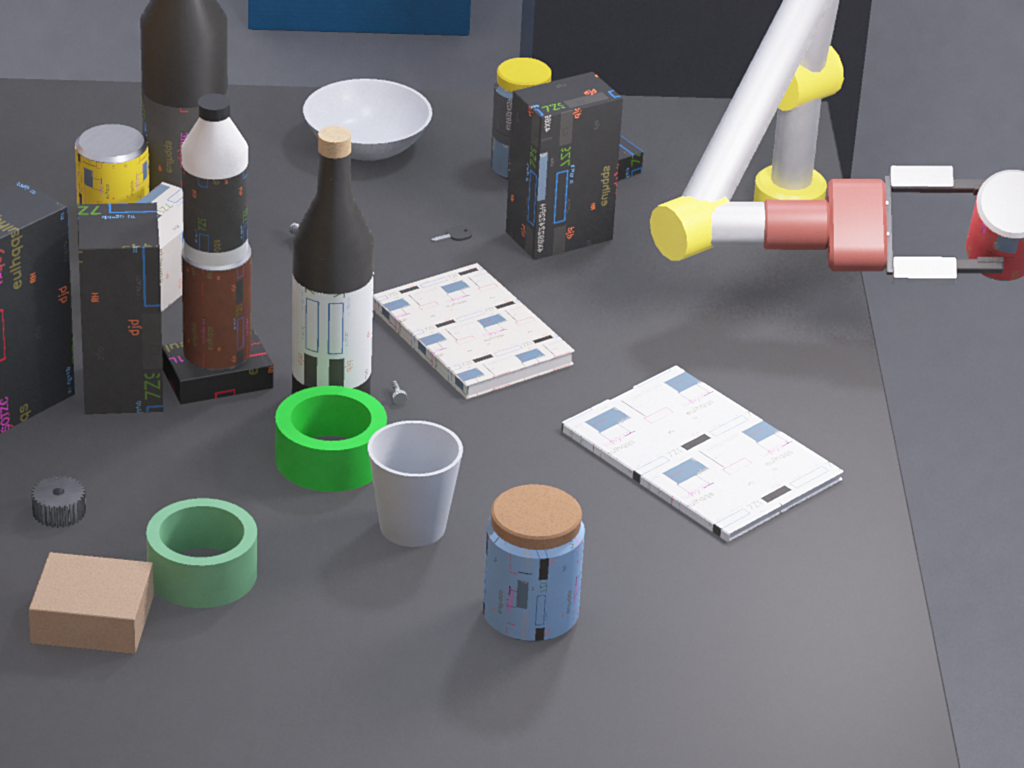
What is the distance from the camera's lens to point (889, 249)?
3.221 metres

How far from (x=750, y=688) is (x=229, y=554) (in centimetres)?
47.3

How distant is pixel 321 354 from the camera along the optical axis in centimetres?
308.5

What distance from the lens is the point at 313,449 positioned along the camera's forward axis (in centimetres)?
301.8

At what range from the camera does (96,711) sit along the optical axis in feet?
9.096

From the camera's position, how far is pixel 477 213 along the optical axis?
11.350 feet

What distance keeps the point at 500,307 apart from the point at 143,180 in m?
0.394

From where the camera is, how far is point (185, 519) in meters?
2.941

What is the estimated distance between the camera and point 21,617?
287.2 centimetres

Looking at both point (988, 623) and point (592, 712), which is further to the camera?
point (988, 623)

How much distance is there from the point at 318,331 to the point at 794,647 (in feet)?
1.799

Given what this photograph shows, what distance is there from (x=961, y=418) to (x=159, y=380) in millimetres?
1627

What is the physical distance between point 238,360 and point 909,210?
1946 mm

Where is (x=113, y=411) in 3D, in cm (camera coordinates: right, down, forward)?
(-38.2, 2.6, 312.9)

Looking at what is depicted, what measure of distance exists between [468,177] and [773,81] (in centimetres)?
40.7

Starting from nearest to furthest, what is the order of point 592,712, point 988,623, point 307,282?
1. point 592,712
2. point 307,282
3. point 988,623

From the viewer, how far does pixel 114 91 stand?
3.638 metres

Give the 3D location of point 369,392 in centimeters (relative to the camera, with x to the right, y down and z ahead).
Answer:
(-13.7, 0.8, 314.6)

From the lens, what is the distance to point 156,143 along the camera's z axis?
131.53 inches

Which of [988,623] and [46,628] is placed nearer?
[46,628]

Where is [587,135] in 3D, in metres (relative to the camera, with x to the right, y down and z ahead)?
(0.077, -0.254, 3.333)

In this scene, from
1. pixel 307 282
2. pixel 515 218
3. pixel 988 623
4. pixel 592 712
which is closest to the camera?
pixel 592 712
